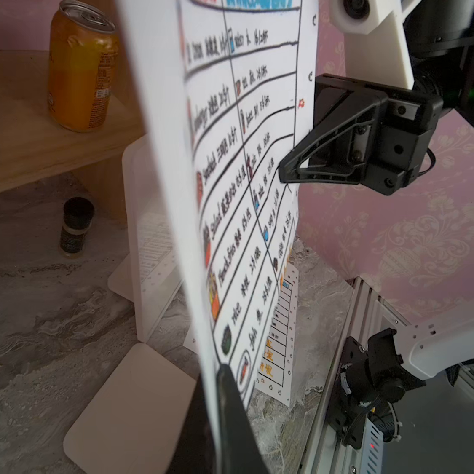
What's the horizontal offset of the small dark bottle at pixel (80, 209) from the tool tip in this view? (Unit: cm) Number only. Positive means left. +19.9
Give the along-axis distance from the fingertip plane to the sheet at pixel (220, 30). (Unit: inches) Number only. 1.8
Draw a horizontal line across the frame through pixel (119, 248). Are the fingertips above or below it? Below.
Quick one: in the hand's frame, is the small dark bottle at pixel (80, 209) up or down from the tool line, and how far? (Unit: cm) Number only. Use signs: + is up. -9.1
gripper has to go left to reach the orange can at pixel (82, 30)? Yep.
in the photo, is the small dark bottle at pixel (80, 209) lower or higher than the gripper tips Higher.
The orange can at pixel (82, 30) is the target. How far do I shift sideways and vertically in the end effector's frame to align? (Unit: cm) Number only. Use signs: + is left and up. [+12.7, +11.5]
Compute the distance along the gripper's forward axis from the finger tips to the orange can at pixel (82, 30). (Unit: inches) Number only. 10.0
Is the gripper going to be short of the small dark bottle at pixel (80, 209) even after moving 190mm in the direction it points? Yep.
